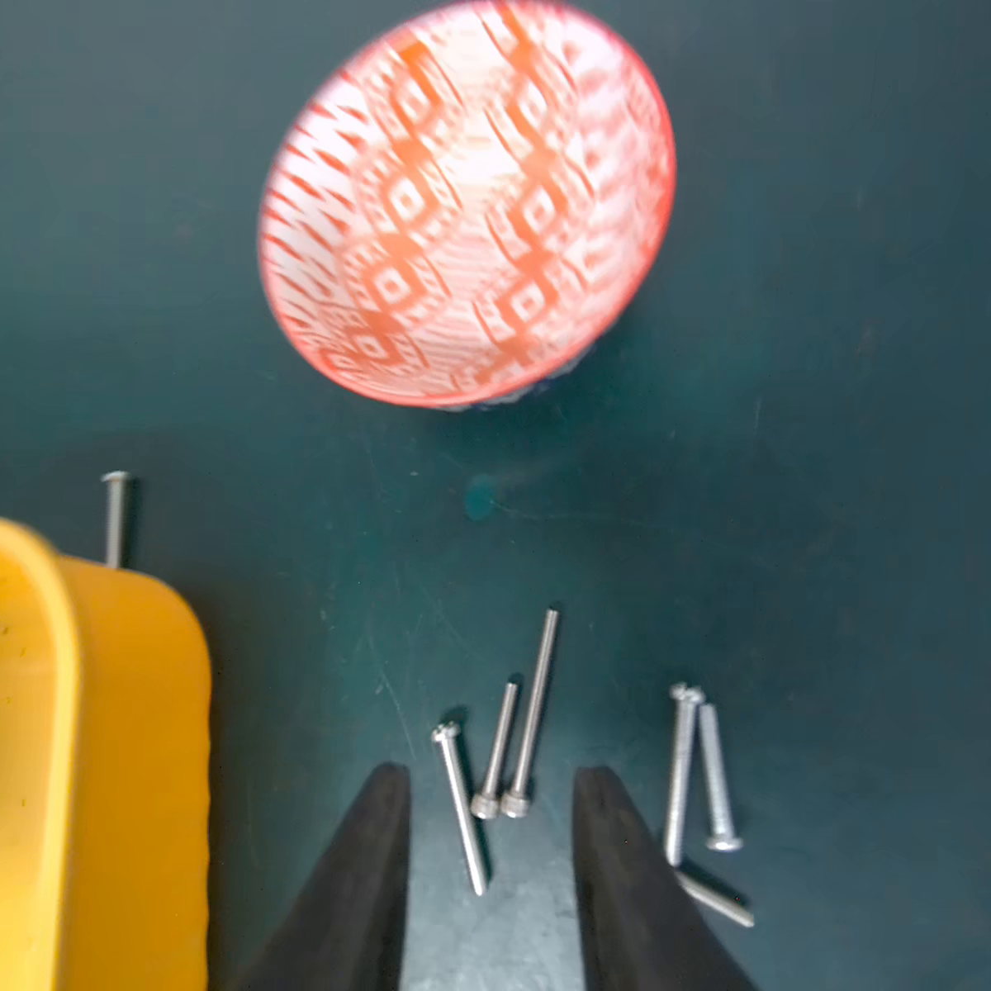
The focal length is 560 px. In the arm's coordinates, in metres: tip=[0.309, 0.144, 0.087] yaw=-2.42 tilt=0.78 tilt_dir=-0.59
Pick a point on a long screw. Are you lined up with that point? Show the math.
Long screw: at (723, 841)
Spot straight below the gripper: (541, 742)
Offset right in the picture ≈ 0.048 m
Offset up in the picture ≈ -0.021 m
Picture right, in the arm's axes = (cos(yaw), sin(yaw)) = (cos(-2.42), sin(-2.42)) = (-0.751, -0.661)
Picture up, in the arm's axes = (-sin(yaw), cos(yaw)) = (0.661, -0.751)
Move = offset right * picture right + offset up * picture up = 0.048 * (-0.751, -0.661) + (-0.021) * (0.661, -0.751) = (-0.050, -0.016) m
New position = tip + move = (0.309, 0.144) + (-0.050, -0.016) = (0.259, 0.128) m
Length of the move = sqrt((-0.050)^2 + (-0.016)^2) = 0.052 m
Lined up (within 0.02 m)? 0.052 >= 0.02, so no
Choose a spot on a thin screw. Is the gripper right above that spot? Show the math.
Thin screw: at (448, 731)
Spot straight below the gripper: (541, 742)
Offset right in the picture ≈ -0.028 m
Offset up in the picture ≈ 0.003 m
Picture right, in the arm's axes = (cos(yaw), sin(yaw)) = (cos(-2.42), sin(-2.42)) = (-0.751, -0.661)
Picture up, in the arm's axes = (-sin(yaw), cos(yaw)) = (0.661, -0.751)
Move = offset right * picture right + offset up * picture up = -0.028 * (-0.751, -0.661) + 0.003 * (0.661, -0.751) = (0.023, 0.016) m
New position = tip + move = (0.309, 0.144) + (0.023, 0.016) = (0.332, 0.160) m
Length of the move = sqrt(0.023^2 + 0.016^2) = 0.028 m
Lined up (within 0.02 m)? 0.028 >= 0.02, so no
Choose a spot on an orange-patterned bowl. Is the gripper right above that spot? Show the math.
Orange-patterned bowl: at (465, 215)
Spot straight below the gripper: (541, 742)
Offset right in the picture ≈ -0.020 m
Offset up in the picture ≈ 0.164 m
Picture right, in the arm's axes = (cos(yaw), sin(yaw)) = (cos(-2.42), sin(-2.42)) = (-0.751, -0.661)
Picture up, in the arm's axes = (-sin(yaw), cos(yaw)) = (0.661, -0.751)
Move = offset right * picture right + offset up * picture up = -0.020 * (-0.751, -0.661) + 0.164 * (0.661, -0.751) = (0.123, -0.110) m
New position = tip + move = (0.309, 0.144) + (0.123, -0.110) = (0.432, 0.034) m
Length of the move = sqrt(0.123^2 + (-0.110)^2) = 0.165 m
Lined up (within 0.02 m)? 0.165 >= 0.02, so no
